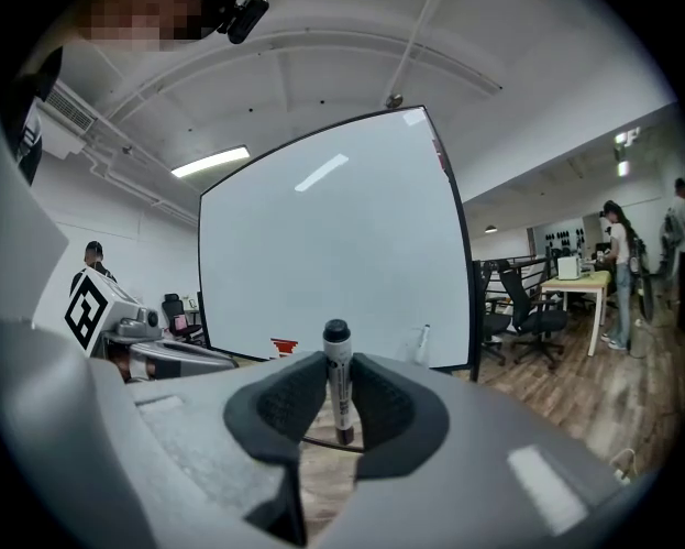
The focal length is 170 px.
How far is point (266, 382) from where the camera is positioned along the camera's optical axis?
64mm

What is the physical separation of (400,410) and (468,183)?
368.5cm

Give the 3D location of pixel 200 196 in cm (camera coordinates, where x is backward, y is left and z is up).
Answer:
(-74.4, 84.2, 45.9)

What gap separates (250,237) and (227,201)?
26.9 cm

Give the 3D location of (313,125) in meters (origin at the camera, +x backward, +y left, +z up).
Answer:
(-2.148, 0.468, 2.446)

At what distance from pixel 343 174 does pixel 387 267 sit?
33.9cm

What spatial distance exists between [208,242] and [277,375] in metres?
0.948

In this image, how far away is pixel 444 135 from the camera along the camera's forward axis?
2.150m

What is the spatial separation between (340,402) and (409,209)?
1.598 ft

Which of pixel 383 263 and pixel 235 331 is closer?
pixel 383 263

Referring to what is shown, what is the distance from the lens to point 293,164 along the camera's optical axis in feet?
1.814

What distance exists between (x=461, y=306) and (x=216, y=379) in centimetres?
54.0

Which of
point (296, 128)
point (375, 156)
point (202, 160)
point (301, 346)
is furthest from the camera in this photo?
point (296, 128)

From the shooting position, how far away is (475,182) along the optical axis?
221.9 cm

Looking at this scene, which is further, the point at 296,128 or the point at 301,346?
the point at 296,128

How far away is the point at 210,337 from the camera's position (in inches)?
28.94

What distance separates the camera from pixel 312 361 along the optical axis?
0.095m

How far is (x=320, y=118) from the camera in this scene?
6.660ft

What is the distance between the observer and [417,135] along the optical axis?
421mm

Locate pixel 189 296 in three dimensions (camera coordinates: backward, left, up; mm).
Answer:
(-2760, 3240, -487)

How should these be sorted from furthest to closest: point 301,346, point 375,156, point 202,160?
point 202,160
point 301,346
point 375,156

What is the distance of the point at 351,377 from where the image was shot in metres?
0.103

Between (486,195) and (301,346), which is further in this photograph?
(486,195)
